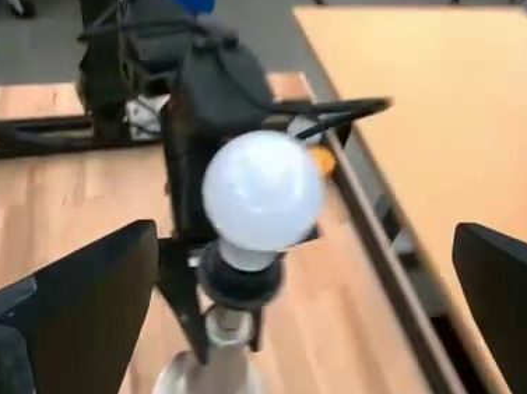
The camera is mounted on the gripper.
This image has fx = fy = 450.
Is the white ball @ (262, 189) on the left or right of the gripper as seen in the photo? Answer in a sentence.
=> Measured against the claw, the white ball @ (262, 189) lies left.
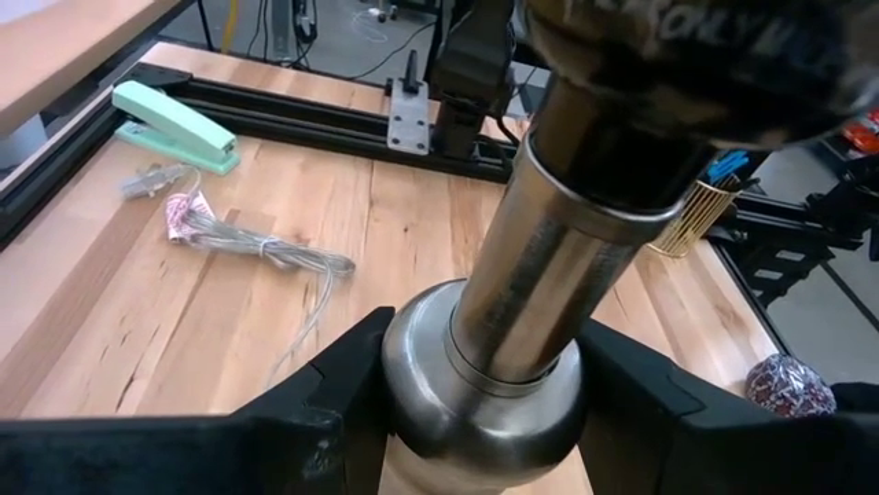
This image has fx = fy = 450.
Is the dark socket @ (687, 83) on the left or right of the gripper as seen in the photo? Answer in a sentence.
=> Measured against the claw, the dark socket @ (687, 83) lies right.
